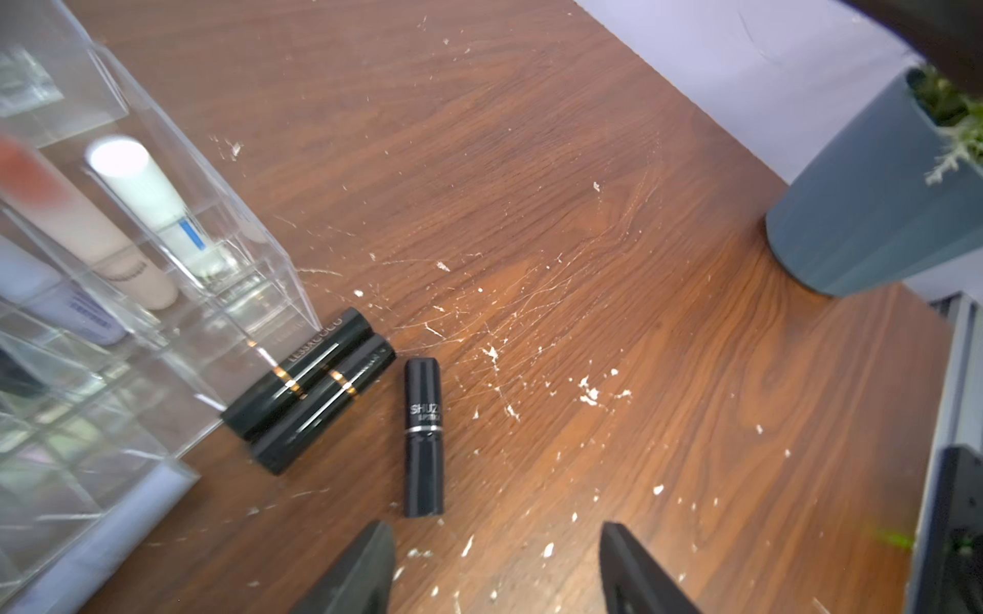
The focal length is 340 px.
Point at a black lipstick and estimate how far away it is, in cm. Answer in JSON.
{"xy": [360, 369], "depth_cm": 18.4}
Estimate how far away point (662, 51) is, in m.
0.429
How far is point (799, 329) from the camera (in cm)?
30.7
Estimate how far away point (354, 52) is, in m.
0.309
